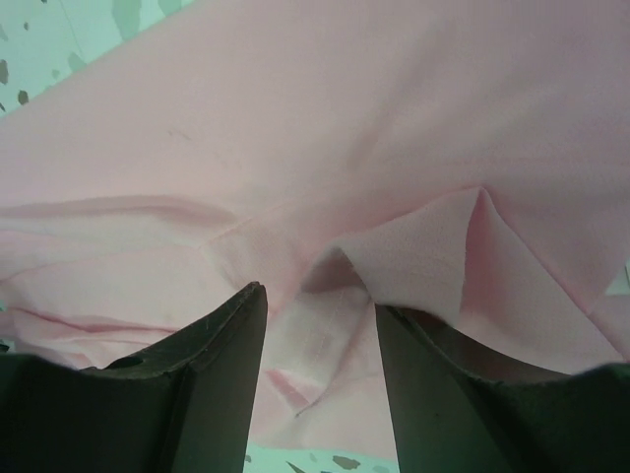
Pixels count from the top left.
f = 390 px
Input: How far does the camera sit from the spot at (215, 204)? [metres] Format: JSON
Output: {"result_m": 0.203}
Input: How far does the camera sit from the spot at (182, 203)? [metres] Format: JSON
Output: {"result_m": 0.215}
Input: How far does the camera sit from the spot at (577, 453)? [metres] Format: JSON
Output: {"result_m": 0.037}
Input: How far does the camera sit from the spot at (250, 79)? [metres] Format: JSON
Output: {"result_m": 0.161}
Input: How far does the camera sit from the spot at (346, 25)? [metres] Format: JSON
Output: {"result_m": 0.134}
